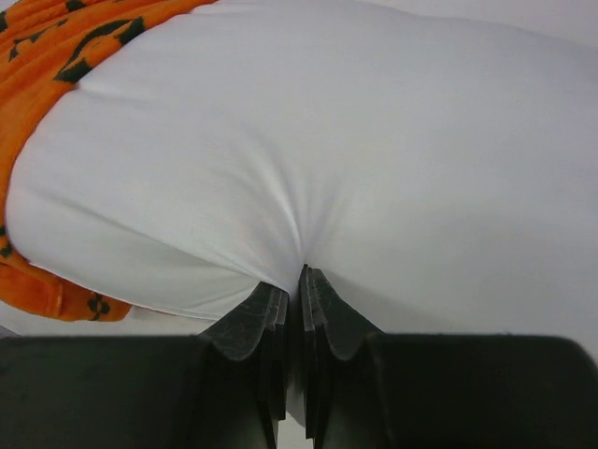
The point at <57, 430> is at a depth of one inch.
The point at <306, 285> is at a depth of five inches.
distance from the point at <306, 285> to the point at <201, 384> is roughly three inches
